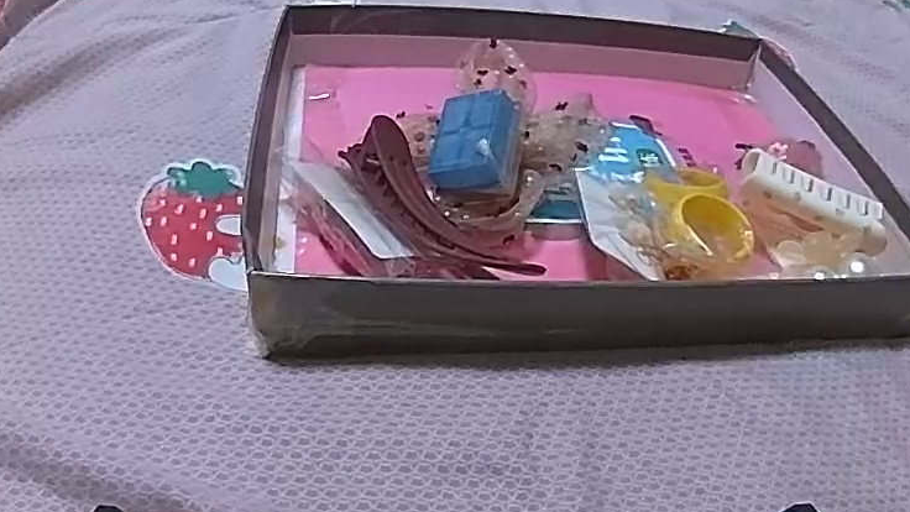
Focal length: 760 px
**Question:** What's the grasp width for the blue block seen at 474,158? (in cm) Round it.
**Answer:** 4cm

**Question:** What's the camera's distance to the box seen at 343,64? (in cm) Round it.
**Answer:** 42cm

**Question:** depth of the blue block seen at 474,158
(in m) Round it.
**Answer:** 0.30m

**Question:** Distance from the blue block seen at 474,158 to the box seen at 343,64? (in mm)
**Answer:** 162mm

